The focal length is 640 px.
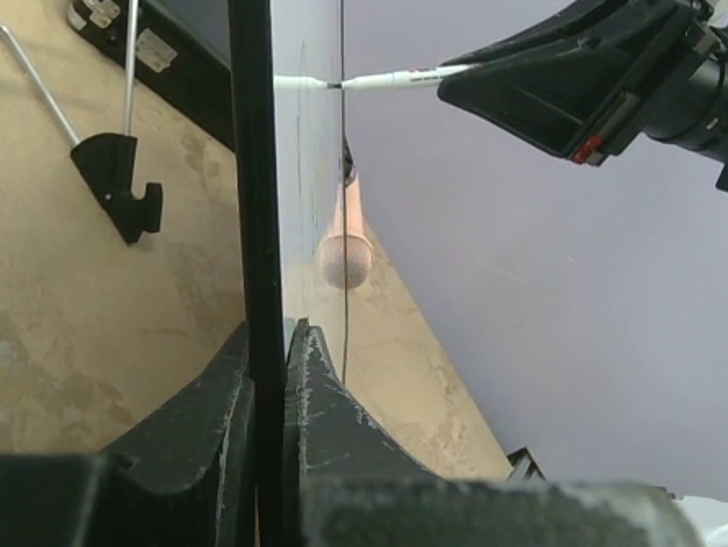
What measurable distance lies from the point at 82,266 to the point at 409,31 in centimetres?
55.3

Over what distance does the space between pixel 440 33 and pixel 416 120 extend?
105 millimetres

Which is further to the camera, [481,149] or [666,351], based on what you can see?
[481,149]

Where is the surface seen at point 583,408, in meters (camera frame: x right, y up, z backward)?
(0.239, -0.147, -0.726)

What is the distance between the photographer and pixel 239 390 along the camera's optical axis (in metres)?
0.100

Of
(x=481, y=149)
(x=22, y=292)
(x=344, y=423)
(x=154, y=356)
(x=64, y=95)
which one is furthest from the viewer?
(x=481, y=149)

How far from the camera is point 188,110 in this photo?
531 mm

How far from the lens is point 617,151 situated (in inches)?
14.16

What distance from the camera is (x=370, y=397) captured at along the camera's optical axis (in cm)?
54.1

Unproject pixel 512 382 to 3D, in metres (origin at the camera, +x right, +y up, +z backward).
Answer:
(0.169, -0.124, -0.752)

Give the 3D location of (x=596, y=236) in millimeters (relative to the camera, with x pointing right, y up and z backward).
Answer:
(249, 40, -705)

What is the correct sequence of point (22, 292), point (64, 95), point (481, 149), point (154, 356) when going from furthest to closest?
1. point (481, 149)
2. point (64, 95)
3. point (154, 356)
4. point (22, 292)

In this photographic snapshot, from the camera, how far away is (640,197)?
2.251 ft

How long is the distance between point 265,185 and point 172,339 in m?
0.294

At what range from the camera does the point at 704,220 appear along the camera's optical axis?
0.666m

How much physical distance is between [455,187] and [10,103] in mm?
510

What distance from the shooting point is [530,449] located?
751 mm

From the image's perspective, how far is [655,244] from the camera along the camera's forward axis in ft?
2.246

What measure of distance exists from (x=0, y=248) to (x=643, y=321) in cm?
61.8

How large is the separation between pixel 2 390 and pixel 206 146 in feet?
1.036

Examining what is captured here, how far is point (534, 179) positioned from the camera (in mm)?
725

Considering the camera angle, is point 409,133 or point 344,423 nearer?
point 344,423

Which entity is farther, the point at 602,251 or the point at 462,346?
the point at 462,346
